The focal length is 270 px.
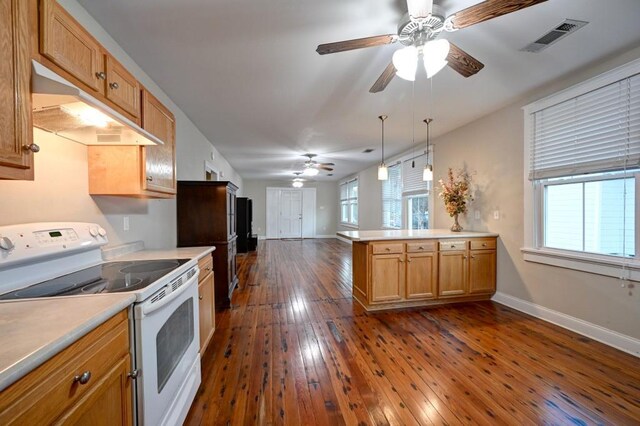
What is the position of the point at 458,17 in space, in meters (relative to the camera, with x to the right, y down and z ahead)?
(0.75, -1.05, 1.44)

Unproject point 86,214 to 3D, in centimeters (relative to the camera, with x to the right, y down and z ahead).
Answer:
(-146, 1, 168)

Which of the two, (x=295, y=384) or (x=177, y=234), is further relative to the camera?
(x=177, y=234)

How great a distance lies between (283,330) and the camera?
268 cm

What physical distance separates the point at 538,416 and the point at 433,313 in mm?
1571

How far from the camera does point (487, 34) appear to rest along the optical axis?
6.24 ft

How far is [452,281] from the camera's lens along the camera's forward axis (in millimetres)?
3359

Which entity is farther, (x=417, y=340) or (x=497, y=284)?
(x=497, y=284)

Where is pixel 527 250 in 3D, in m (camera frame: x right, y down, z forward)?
(2.35, 0.42, 3.03)

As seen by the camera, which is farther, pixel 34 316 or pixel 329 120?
pixel 329 120

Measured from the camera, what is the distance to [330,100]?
2.98 metres

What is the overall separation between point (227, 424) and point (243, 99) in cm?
285

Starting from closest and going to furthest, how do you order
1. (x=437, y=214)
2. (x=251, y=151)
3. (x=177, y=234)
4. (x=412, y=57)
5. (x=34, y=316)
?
1. (x=34, y=316)
2. (x=412, y=57)
3. (x=177, y=234)
4. (x=437, y=214)
5. (x=251, y=151)

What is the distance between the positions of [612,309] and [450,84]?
97.2 inches

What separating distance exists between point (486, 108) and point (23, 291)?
428 centimetres

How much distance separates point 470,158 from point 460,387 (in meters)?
3.05

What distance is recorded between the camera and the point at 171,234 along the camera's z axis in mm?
3023

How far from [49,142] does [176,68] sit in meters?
1.26

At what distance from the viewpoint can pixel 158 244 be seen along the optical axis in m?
2.68

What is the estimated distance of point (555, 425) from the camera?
1.50 m

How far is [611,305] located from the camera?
2324 mm

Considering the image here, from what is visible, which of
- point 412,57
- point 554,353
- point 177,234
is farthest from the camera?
point 177,234

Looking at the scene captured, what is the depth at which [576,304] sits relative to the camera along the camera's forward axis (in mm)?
2580
